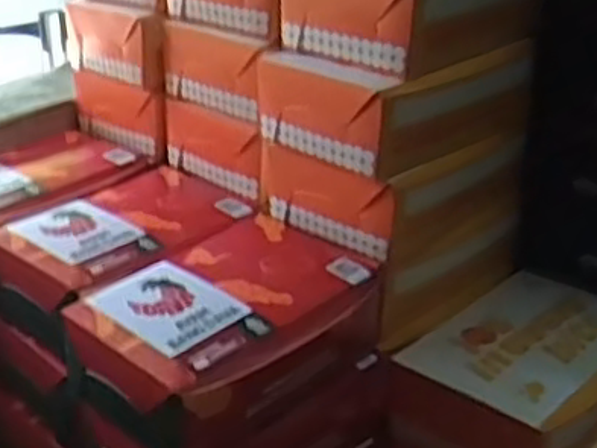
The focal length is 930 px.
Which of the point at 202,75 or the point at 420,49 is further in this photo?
the point at 202,75

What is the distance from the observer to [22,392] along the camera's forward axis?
2.216 ft

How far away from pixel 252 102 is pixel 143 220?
0.383 feet

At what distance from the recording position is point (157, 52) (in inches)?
28.88

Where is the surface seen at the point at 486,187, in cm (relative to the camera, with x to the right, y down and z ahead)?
(14.1, -2.8, 70.8)

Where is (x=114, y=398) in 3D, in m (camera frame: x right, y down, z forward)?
(-0.108, 0.102, 0.552)

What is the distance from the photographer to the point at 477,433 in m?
0.614

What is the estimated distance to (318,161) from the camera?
2.083ft

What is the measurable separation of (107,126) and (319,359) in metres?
0.328

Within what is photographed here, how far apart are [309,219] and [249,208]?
2.06 inches

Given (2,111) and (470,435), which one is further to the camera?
(2,111)

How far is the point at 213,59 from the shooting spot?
0.697m

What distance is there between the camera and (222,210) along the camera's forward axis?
0.700m

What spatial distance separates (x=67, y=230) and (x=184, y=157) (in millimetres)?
137

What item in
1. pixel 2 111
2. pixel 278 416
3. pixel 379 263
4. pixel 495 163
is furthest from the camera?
pixel 2 111

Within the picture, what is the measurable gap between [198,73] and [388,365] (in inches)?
10.18

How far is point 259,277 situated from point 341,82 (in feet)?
0.442

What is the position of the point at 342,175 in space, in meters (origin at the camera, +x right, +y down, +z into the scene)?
(0.029, -0.033, 0.623)

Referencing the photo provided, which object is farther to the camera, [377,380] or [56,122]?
[56,122]

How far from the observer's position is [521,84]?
689mm

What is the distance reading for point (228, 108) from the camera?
2.289 feet

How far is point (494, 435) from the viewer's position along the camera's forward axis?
604 mm

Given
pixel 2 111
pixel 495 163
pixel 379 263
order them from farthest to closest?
pixel 2 111, pixel 495 163, pixel 379 263
